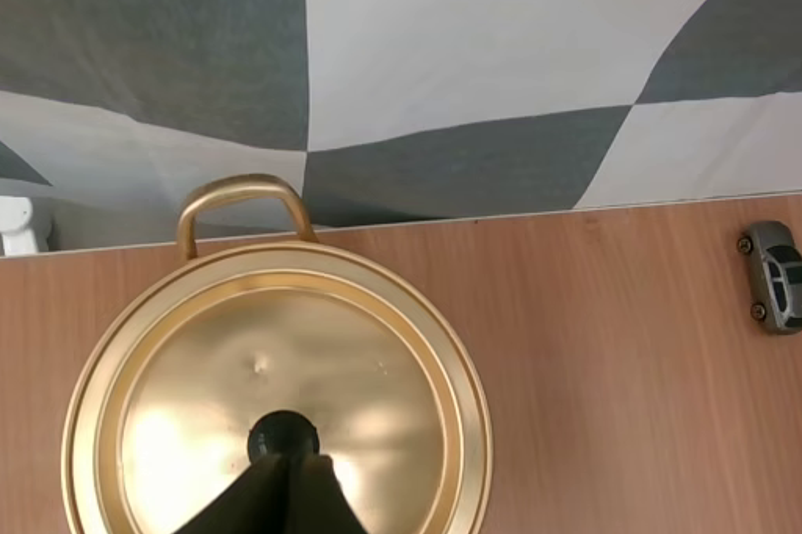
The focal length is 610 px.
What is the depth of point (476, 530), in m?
0.249
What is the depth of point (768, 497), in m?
0.344
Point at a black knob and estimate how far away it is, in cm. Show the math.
Position in the image: (282, 439)
Opposite edges: (247, 437), (316, 434)
Size in pixels = √((316 − 247)² + (437 − 434)²) = 69 px
Physical size ≈ 2.6 cm
Distance = focal length × physical size ÷ size in pixels = 610 × 2.6 ÷ 69 = 23.0 cm
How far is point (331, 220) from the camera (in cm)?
33.4
